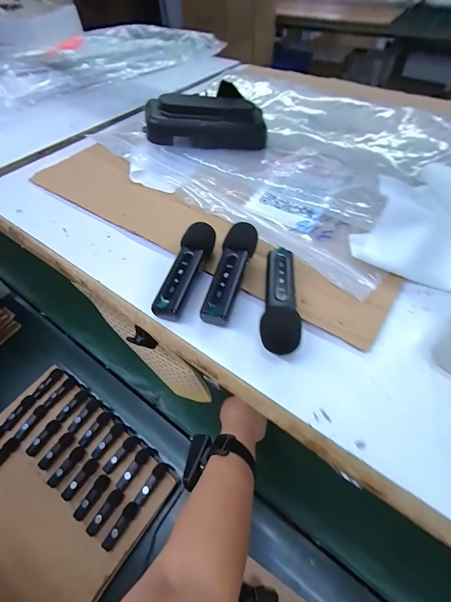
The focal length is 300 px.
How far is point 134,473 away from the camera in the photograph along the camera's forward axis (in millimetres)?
483

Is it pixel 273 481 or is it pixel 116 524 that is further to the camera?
pixel 273 481

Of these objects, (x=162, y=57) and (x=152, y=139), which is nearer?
(x=152, y=139)

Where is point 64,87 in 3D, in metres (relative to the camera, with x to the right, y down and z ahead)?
(-0.194, -0.256, 0.356)

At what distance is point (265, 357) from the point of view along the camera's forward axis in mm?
149

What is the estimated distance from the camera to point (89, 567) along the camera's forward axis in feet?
1.391

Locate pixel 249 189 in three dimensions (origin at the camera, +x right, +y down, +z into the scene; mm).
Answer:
(18, -84, 223)

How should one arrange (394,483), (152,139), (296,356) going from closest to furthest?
(394,483) < (296,356) < (152,139)

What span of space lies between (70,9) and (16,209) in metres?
0.520

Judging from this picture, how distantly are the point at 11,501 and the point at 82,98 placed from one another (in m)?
0.609

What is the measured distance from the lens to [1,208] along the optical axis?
9.08 inches

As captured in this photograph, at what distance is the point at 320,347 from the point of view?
5.89 inches

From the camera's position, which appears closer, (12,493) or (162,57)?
(162,57)

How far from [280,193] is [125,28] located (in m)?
0.476

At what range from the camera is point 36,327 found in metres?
0.702

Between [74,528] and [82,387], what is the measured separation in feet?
0.777

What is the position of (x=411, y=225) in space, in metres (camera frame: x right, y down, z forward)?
(0.110, -0.045, 0.175)

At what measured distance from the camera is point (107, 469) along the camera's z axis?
49.4 cm

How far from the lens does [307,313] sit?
0.526 ft

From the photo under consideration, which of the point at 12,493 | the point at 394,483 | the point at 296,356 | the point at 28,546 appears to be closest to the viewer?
the point at 394,483

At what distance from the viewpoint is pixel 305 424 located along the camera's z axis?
12.8 cm

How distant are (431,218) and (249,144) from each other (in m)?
0.161

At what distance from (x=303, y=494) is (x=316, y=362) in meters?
0.468
